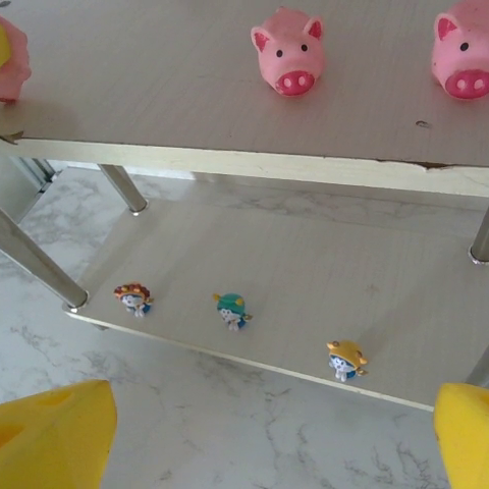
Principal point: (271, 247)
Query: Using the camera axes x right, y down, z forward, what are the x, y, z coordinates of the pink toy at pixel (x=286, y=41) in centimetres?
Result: (0.7, -9.2, 17.7)
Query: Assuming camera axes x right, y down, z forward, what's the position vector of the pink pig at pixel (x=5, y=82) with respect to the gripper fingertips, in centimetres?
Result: (-15.5, -13.2, 13.7)
